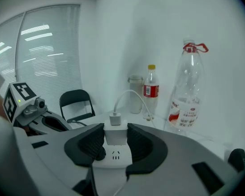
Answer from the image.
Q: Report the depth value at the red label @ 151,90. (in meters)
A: Close to 0.252m.
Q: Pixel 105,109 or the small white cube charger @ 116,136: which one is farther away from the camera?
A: Farther: pixel 105,109
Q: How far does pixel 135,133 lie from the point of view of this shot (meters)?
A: It's roughly 0.083m from the lens.
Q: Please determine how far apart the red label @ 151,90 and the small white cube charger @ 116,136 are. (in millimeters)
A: It's about 212mm.
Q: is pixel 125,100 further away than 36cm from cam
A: yes
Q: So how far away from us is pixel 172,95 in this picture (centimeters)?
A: Looks like 25.3cm.
